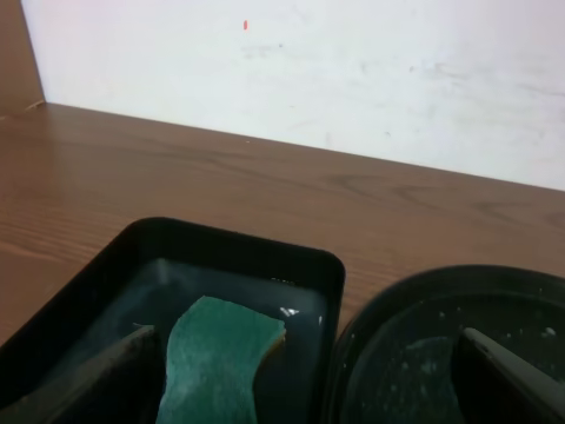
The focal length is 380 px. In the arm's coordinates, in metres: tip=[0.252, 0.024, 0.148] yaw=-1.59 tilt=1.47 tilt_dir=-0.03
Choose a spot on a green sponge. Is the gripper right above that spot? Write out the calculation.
Green sponge: pixel (224, 335)
Spot straight below the gripper: below the picture
Offset right in the picture ≈ -0.040 m
Offset up in the picture ≈ 0.107 m
Picture right, in the arm's axes = (cos(yaw), sin(yaw)) = (cos(-1.59), sin(-1.59)) = (-0.019, -1.000)
Picture up, in the arm's axes = (-sin(yaw), cos(yaw)) = (1.000, -0.019)
Move = offset right · picture right + offset up · picture up = -0.040 · (-0.019, -1.000) + 0.107 · (1.000, -0.019) = (0.108, 0.038) m
Goal = tip + move = (0.252, 0.024) + (0.108, 0.038) = (0.360, 0.062) m
Distance to move = √(0.108² + 0.038²) = 0.114 m
Lined up (within 0.02 m)? 0.114 ≥ 0.02, so no
